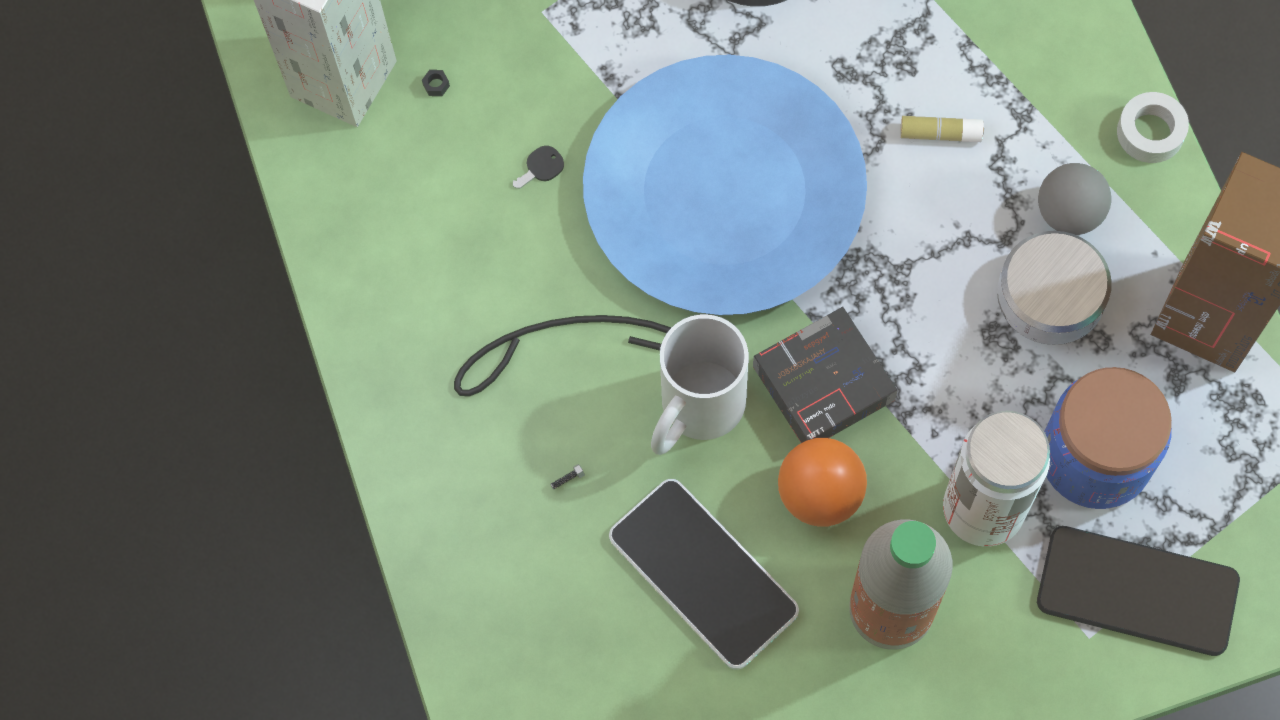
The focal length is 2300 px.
- More than 0.17 metres wide: is that true of the phone near (1138, 590)?
= no
- For the log: distance between the can near (1054, 287) and the phone near (1138, 590)? Report lengths in m. Digits only.
= 0.24
- Is the can more than 0.06 metres in width?
= yes
- Is the roll of tape near (1161, 110)'s width under 0.03 metres?
= no
- Roughly how long would you say the phone near (1138, 590) is? Report lengths in m. Digits only.
= 0.14
